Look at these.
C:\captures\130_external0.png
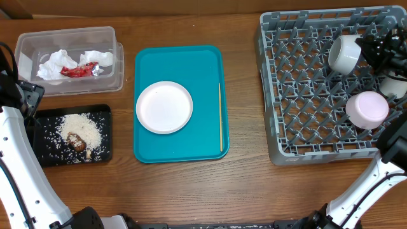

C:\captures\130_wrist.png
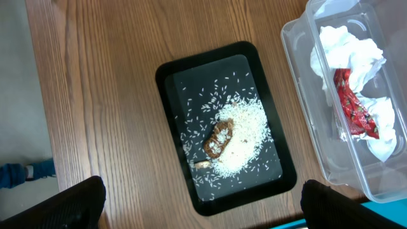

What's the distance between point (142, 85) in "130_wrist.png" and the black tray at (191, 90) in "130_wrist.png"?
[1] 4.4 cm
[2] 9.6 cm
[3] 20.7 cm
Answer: [2]
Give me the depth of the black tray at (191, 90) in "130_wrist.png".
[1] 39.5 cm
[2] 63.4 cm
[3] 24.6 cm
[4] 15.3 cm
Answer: [1]
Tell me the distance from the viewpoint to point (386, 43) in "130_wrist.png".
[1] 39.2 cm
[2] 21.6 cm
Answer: [1]
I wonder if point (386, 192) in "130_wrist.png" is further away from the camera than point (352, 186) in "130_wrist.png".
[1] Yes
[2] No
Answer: [2]
